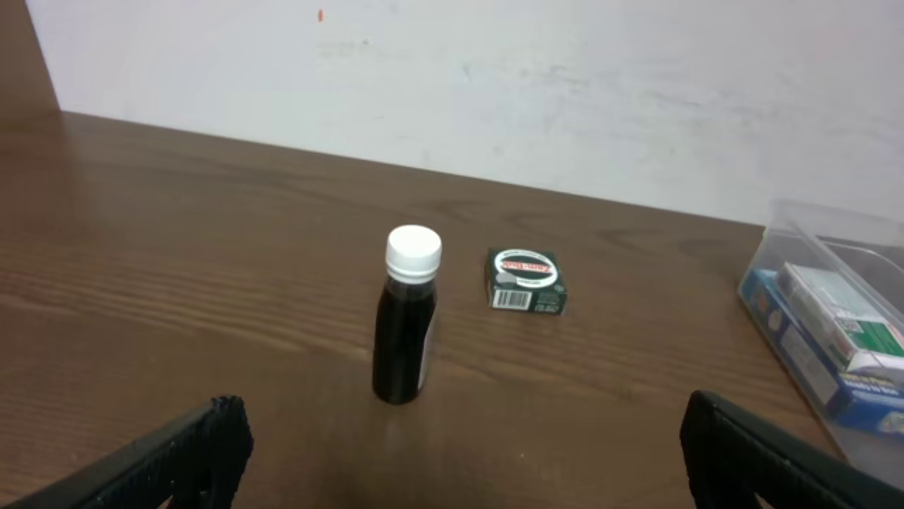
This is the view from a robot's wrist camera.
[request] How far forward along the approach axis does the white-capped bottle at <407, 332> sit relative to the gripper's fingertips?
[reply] 14.6 cm.
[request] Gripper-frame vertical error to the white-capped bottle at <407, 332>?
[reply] Down by 8.3 cm.
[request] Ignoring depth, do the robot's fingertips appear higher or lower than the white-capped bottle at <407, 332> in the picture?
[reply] Lower.
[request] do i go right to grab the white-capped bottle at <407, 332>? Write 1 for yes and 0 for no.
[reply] 0
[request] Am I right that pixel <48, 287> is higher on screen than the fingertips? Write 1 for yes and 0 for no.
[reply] 1.
